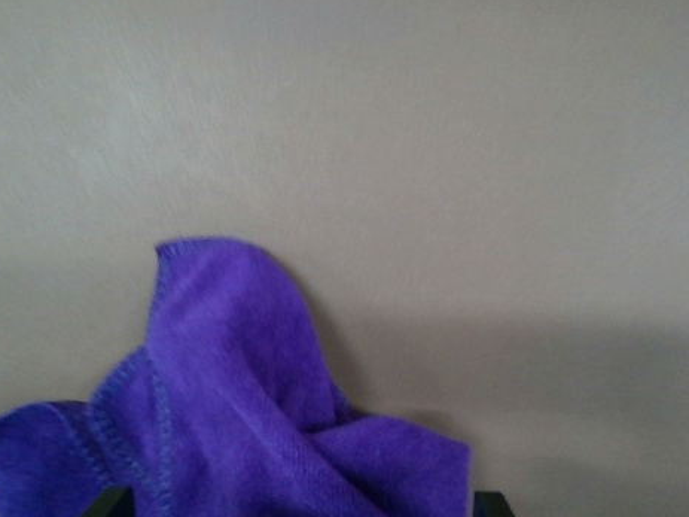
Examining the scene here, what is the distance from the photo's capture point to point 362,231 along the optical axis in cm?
20.5

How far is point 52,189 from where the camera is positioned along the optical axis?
0.693ft

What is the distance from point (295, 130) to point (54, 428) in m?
0.141

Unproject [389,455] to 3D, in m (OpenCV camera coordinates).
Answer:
(0.014, 0.061, 0.174)

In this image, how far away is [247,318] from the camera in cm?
18.6

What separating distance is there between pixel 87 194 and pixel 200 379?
0.272ft

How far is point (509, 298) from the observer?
202 mm

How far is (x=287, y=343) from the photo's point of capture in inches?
7.45

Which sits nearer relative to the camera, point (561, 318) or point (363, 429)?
point (363, 429)

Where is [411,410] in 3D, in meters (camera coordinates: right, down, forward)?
(0.024, 0.055, 0.206)

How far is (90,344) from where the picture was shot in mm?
213

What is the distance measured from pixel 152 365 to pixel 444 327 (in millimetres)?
104

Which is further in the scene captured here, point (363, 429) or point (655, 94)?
point (655, 94)

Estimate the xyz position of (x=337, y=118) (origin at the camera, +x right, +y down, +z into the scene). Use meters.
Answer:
(-0.003, -0.048, 0.203)

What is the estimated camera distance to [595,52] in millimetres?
197

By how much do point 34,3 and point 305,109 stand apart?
10.4 centimetres

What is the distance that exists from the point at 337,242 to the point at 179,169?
0.204 ft

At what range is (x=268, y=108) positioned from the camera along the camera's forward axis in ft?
0.672

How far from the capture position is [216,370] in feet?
0.584

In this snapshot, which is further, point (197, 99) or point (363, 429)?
point (197, 99)

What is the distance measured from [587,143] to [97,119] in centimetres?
17.2
